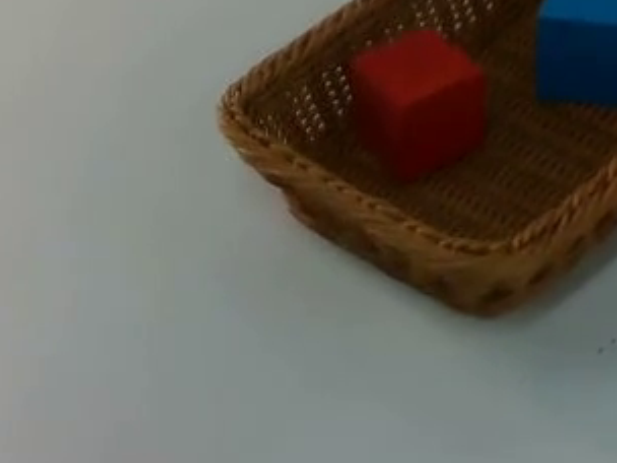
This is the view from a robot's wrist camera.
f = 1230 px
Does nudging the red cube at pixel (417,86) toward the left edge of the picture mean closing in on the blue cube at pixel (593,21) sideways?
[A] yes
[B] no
[B]
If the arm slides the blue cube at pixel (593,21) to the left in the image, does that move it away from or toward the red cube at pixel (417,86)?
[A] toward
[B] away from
[A]
